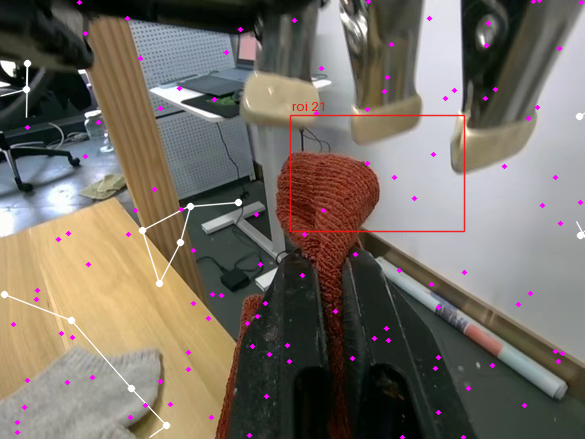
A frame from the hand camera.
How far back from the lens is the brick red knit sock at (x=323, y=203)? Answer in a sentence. It's 0.091 meters away.
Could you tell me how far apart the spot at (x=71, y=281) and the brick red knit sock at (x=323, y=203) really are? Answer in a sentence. They're about 0.356 meters apart.
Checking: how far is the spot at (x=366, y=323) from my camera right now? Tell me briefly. 0.064 meters from the camera.
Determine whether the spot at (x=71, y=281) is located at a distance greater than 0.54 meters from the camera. no
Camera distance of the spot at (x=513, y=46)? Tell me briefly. 0.087 meters, roughly.
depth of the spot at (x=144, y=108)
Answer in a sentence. It's roughly 0.356 meters from the lens.
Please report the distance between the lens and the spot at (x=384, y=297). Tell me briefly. Roughly 0.070 meters from the viewpoint.
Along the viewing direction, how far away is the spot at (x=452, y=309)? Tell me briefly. Close to 1.022 meters.
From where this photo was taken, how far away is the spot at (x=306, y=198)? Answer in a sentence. The spot at (x=306, y=198) sits about 0.095 meters away.
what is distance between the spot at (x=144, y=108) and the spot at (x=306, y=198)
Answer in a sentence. My estimate is 0.318 meters.
